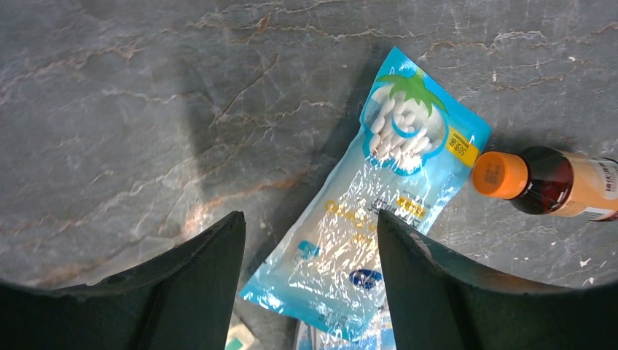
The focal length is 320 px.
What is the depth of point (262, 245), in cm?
20.2
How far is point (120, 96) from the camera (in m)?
0.16
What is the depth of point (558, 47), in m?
0.20
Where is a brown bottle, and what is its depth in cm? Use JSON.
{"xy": [554, 182], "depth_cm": 18.6}
